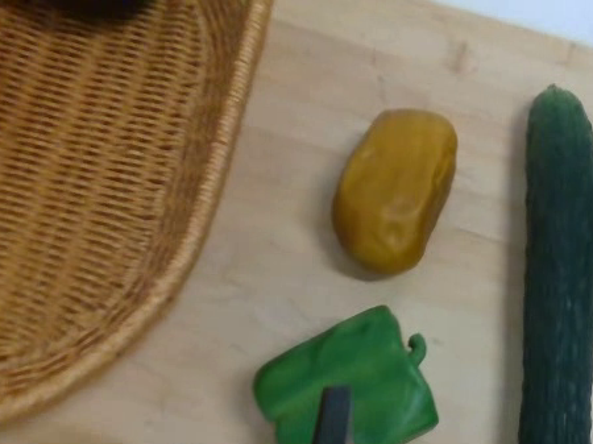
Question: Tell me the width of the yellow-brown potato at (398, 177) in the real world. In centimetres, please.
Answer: Approx. 5.3 cm

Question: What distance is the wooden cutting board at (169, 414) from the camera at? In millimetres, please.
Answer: Approx. 392 mm

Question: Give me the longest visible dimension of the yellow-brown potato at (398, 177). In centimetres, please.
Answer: Approx. 8.5 cm

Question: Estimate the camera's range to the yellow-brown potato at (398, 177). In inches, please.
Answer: Approx. 15.6 in

